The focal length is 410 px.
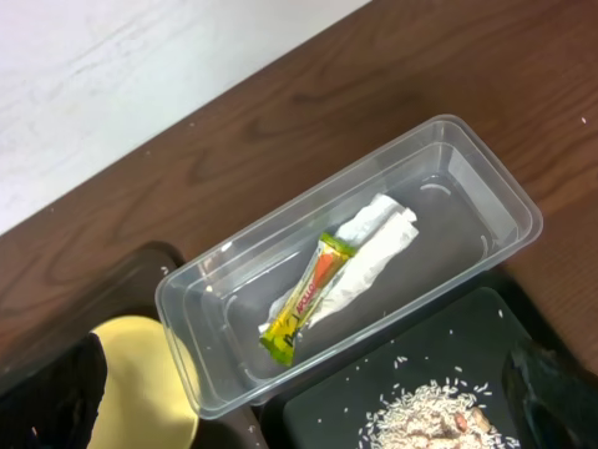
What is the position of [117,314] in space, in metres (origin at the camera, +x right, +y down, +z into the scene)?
(-0.223, 0.111, 0.497)

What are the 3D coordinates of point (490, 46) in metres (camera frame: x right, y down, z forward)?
(0.226, -0.210, 0.473)

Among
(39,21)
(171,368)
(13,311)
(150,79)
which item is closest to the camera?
(39,21)

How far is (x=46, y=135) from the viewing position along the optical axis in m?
0.485

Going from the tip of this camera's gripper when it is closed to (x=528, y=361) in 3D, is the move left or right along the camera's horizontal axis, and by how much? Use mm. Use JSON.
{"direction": "right", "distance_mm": 49}

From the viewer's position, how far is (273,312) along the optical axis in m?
0.430

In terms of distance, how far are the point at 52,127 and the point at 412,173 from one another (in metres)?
0.424

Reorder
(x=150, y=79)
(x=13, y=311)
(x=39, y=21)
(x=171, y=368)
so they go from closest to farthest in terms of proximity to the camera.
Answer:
(x=39, y=21), (x=171, y=368), (x=150, y=79), (x=13, y=311)

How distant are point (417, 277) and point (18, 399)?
0.383 metres

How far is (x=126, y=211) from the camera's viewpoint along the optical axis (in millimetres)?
542

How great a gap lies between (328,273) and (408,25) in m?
0.337

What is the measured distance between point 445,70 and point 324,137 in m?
0.164

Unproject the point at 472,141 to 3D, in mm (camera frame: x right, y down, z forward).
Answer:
(146, -70, 338)

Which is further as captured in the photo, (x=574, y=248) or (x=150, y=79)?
(x=150, y=79)

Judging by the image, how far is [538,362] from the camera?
8.2cm

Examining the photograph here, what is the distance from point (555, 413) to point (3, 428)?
98mm

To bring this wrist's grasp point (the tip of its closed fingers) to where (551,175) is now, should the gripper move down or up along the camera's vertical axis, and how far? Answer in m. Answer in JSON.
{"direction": "up", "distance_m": 0.085}

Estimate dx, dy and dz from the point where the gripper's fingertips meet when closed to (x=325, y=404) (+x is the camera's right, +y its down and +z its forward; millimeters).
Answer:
(27, 146, 309)

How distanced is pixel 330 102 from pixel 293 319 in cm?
27.5

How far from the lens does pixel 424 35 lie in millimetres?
501

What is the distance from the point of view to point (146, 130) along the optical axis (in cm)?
55.2

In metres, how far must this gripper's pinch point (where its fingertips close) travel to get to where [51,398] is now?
0.051

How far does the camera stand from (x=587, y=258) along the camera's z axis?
37.9 centimetres

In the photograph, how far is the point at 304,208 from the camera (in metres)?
0.398

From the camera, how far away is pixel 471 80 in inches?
18.38

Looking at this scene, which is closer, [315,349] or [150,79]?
[315,349]

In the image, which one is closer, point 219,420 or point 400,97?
point 219,420
